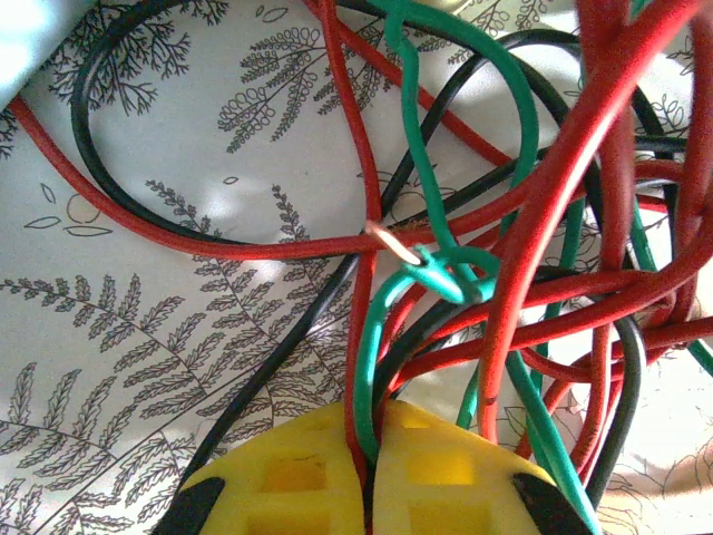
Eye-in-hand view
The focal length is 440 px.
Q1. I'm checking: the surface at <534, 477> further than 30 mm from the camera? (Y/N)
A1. Y

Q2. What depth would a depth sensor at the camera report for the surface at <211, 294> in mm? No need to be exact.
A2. about 97 mm

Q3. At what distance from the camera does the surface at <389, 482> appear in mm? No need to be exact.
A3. about 62 mm

